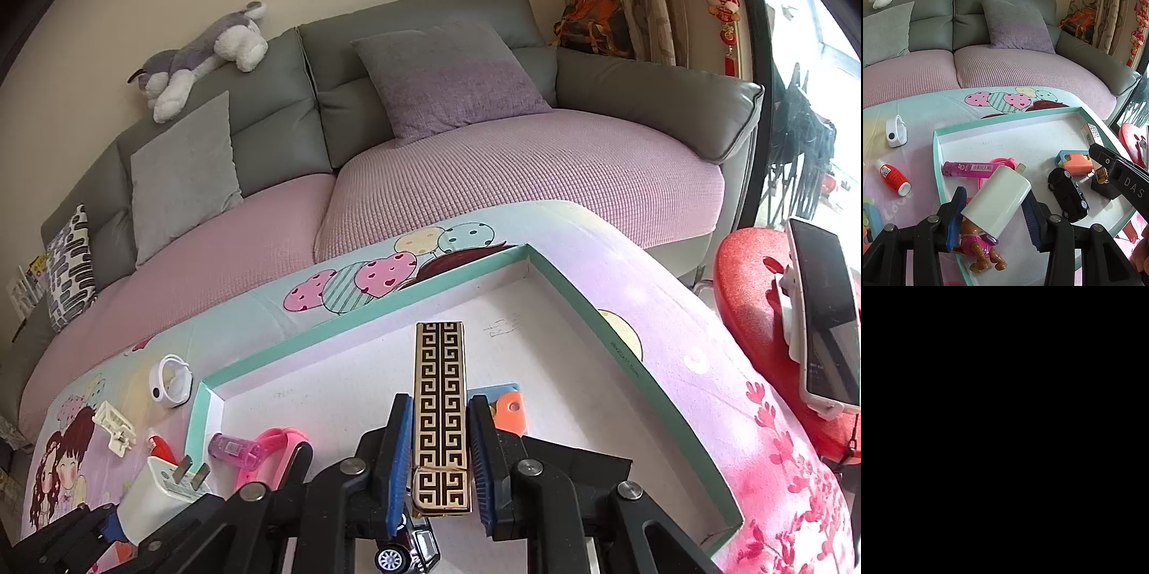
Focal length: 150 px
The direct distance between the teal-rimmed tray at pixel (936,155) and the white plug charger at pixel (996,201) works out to 12.2 cm.
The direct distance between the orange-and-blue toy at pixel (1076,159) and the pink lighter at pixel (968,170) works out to 15.3 cm.
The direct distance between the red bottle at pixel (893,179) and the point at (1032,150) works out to 20.3 cm.
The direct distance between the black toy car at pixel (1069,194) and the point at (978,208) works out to 12.7 cm.
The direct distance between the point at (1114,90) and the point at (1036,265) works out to 86.8 cm.
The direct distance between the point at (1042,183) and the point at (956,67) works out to 57.1 cm.
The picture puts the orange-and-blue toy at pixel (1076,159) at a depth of 20.5 cm.
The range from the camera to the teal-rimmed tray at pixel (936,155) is 17.3 cm.
